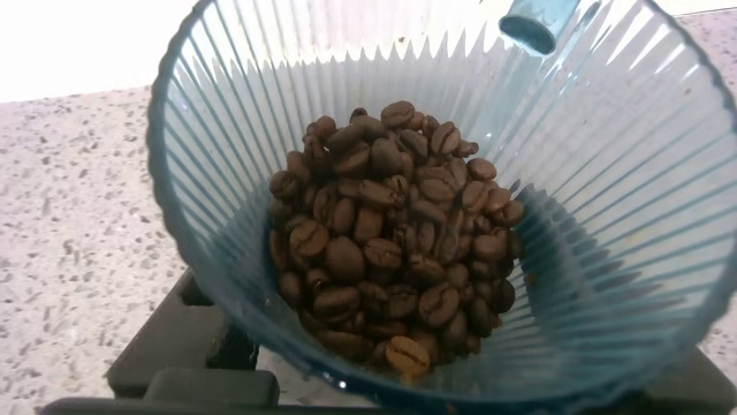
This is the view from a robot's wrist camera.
The camera depth at pixel x=61, y=50 is 0.166 metres.
Measured in 3D, the distance from pixel x=66, y=380 to pixel x=61, y=50 is 0.140 metres.
From the camera's viewpoint, the farther of pixel x=66, y=380 and pixel x=57, y=28 is pixel x=57, y=28.
Of pixel x=91, y=187 and pixel x=76, y=321, nearest the camera position is pixel x=76, y=321.
